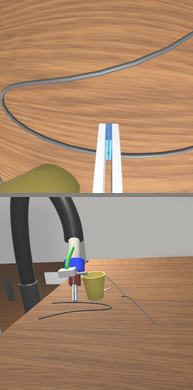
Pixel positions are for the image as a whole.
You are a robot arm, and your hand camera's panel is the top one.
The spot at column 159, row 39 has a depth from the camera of 11 centimeters.
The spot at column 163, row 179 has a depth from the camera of 10 centimeters.
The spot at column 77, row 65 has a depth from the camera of 12 centimeters.
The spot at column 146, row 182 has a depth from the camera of 11 centimeters.
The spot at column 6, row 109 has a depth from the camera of 13 centimeters.
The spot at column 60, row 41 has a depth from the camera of 12 centimeters.
